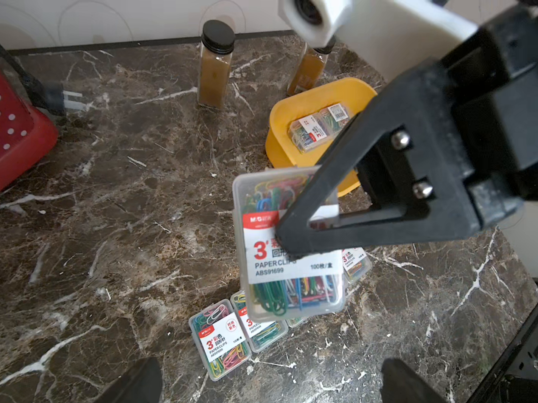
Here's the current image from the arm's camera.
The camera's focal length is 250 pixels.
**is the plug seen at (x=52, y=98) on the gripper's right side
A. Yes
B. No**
B.

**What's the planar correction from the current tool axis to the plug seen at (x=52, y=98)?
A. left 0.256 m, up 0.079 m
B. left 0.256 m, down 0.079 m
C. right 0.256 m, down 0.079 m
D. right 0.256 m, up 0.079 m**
A.

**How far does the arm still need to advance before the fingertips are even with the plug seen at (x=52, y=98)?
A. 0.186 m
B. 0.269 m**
B.

